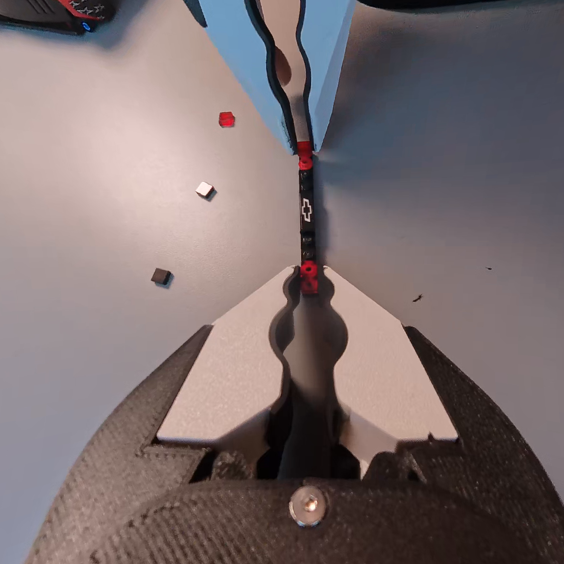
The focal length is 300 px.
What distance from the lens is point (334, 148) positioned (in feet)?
0.593

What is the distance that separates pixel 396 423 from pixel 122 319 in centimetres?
15.2

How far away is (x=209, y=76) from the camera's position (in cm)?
21.9

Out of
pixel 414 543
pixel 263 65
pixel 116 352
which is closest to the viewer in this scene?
pixel 414 543

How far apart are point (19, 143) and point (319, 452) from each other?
10.76 inches

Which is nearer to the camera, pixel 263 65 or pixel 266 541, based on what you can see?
pixel 266 541

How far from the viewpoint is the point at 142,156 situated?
0.206 meters

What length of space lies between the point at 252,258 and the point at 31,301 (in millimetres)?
127

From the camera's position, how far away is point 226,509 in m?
0.049

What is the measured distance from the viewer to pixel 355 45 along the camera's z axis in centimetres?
20.5

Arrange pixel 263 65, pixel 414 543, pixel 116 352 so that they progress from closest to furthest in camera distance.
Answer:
1. pixel 414 543
2. pixel 263 65
3. pixel 116 352

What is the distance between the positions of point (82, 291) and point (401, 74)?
22.9cm

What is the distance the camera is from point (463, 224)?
150 mm

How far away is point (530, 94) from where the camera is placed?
0.168m

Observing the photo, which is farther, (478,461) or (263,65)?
(263,65)

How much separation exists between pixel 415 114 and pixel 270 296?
0.490 ft

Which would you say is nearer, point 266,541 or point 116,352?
point 266,541

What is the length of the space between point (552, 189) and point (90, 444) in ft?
0.699

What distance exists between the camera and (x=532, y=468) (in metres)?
0.053

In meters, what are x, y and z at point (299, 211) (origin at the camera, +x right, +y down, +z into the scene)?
(0.011, -0.038, 0.171)

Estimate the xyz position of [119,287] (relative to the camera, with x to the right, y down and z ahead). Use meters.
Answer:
(-0.087, 0.004, 0.176)

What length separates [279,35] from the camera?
22.1 centimetres

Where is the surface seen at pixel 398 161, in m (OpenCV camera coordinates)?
(0.067, -0.068, 0.170)
